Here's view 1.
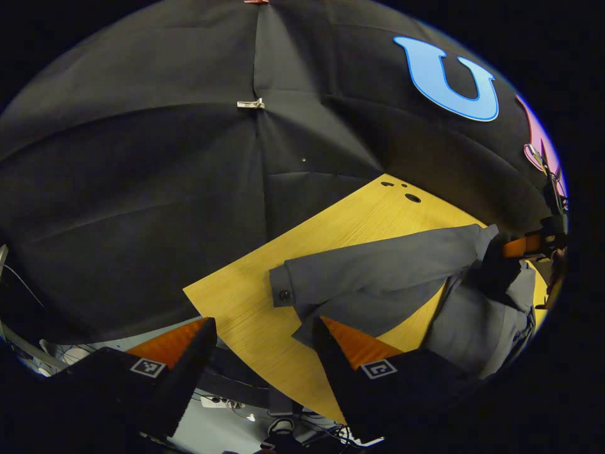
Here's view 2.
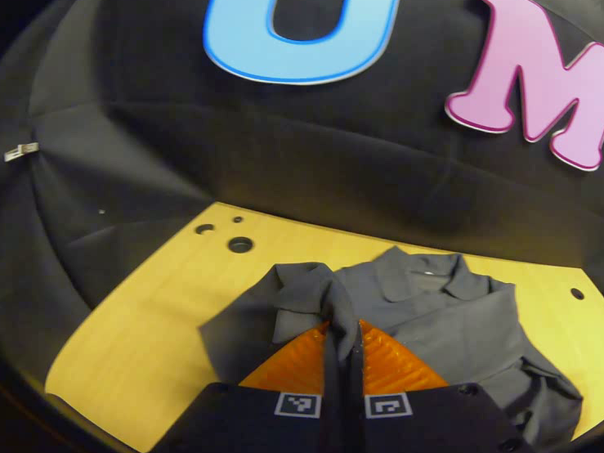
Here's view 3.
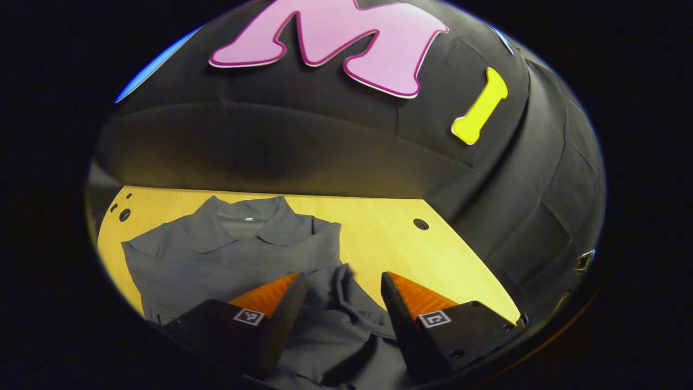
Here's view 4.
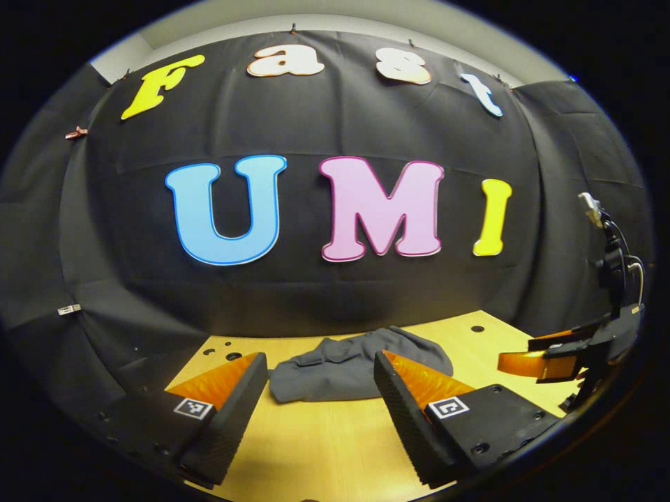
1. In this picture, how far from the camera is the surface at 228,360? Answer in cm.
~53.7cm
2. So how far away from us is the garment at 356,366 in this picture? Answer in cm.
~52.0cm
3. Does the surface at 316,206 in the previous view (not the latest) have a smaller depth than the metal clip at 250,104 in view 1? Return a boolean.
true
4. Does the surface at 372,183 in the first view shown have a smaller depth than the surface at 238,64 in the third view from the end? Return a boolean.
false
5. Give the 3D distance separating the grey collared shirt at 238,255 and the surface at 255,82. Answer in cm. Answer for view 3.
~30.0cm
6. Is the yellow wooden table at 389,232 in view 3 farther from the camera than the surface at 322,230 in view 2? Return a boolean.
false
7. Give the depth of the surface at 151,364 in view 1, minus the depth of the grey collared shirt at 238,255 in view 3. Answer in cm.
-17.9cm
